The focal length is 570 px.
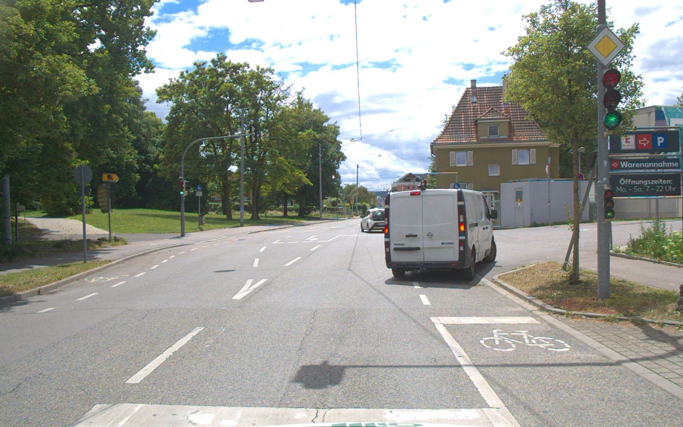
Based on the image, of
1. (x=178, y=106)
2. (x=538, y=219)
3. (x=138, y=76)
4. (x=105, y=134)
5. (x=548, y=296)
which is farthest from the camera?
(x=178, y=106)

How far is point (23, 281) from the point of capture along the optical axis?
13.3 metres

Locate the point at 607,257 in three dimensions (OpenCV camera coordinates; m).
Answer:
(6.79, 1.18, 14.96)

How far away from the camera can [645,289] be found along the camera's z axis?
967 centimetres

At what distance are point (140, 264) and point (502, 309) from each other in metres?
13.2

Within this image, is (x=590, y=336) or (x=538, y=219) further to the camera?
(x=538, y=219)

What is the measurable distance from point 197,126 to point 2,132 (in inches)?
1843

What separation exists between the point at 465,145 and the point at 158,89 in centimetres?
3320

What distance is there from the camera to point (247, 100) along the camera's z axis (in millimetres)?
58726

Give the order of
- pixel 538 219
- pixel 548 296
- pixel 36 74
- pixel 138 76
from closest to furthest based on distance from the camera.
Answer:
pixel 548 296 → pixel 36 74 → pixel 138 76 → pixel 538 219

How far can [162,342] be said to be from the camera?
6.78 metres

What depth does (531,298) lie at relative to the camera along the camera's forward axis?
31.6 ft

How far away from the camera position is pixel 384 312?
8.80 metres

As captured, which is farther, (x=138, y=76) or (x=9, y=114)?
(x=138, y=76)

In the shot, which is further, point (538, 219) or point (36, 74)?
point (538, 219)

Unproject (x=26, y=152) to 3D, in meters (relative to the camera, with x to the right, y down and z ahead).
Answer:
(-6.72, -1.14, 12.05)

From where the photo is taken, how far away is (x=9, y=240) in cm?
1827

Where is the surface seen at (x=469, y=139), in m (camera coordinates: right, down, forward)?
(10.98, -6.04, 51.39)

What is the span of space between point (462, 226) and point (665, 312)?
521 centimetres

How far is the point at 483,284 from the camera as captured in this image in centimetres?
1197

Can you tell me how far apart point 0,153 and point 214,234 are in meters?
26.1

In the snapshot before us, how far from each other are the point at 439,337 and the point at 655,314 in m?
2.99

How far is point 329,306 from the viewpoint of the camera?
9.27 meters
